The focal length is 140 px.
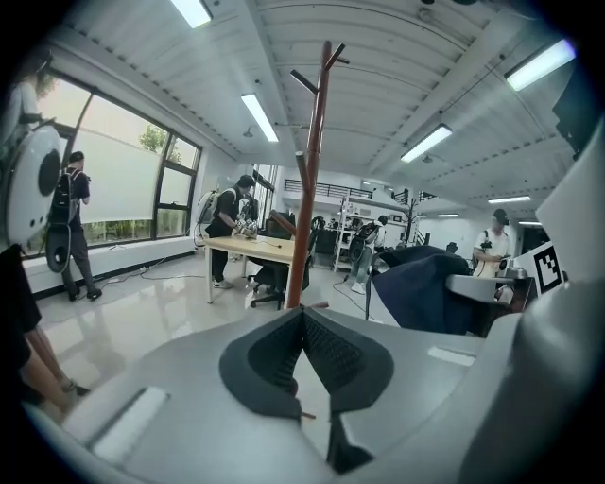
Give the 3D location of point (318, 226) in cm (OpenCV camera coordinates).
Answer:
(19.0, -13.8, 149.6)

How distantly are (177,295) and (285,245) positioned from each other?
147.0 cm

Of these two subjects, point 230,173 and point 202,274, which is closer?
point 202,274

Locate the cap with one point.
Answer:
[431,293]

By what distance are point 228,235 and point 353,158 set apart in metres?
3.329

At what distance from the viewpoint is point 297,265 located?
33.4 centimetres

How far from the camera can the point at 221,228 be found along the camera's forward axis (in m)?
1.663

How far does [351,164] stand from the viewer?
11.424ft

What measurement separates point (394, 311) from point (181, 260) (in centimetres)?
324.6

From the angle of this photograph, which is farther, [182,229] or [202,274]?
[182,229]

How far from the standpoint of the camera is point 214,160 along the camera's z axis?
9.331 feet

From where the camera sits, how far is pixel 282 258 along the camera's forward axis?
124.9 cm

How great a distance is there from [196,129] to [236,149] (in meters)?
1.462

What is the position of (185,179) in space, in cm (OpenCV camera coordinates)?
(-248.2, -131.5, 249.6)

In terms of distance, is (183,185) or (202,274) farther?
(183,185)

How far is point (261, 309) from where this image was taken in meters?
1.504

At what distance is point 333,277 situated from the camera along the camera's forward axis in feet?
9.502

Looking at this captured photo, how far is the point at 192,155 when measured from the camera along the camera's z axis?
2486 mm

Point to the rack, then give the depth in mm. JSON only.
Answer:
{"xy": [310, 188], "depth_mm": 311}
